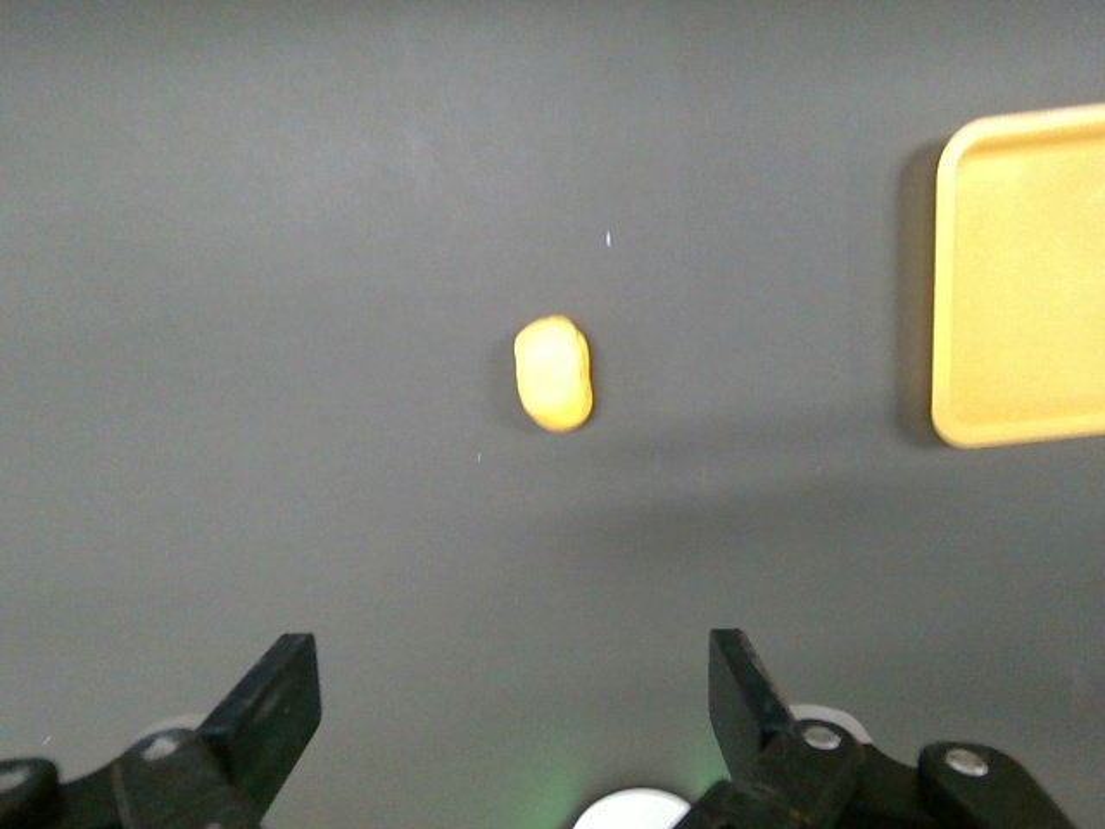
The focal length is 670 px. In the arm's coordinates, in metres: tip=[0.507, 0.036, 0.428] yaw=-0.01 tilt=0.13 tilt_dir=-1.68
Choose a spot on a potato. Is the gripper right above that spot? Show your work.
Potato: at (555, 373)
Where the gripper would land: (551, 392)
Error right in the picture ≈ 0.003 m
Error up in the picture ≈ 0.015 m
Picture right, in the arm's axes = (cos(yaw), sin(yaw)) = (cos(-0.01), sin(-0.01)) = (1.000, -0.010)
Picture up, in the arm's axes = (-sin(yaw), cos(yaw)) = (0.010, 1.000)
Move = error right * picture right + error up * picture up = 0.003 * (1.000, -0.010) + 0.015 * (0.010, 1.000) = (0.003, 0.015) m
Target = tip + move = (0.507, 0.036) + (0.003, 0.015) = (0.510, 0.051) m
Distance to move = sqrt(0.003^2 + 0.015^2) = 0.015 m
Lined up (within 0.02 m)? 0.015 < 0.02, so yes
